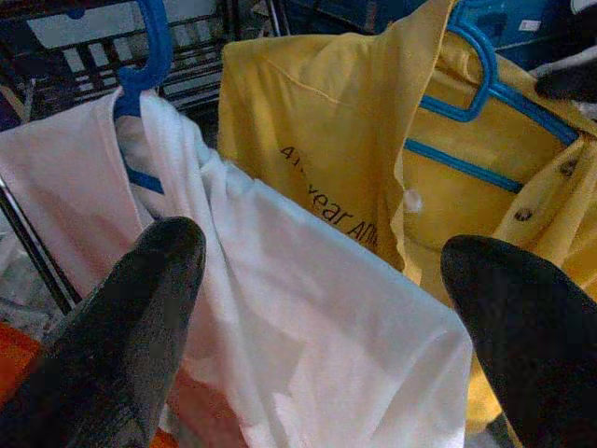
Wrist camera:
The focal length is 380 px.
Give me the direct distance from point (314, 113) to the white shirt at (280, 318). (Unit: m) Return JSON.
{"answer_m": 0.196}

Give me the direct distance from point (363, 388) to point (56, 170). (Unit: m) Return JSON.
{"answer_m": 0.255}

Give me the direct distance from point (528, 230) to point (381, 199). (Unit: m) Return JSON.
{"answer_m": 0.122}

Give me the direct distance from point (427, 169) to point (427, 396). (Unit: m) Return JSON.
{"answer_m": 0.196}

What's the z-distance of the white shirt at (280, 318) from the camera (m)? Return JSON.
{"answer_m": 0.247}

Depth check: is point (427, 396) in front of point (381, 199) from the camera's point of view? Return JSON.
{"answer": true}

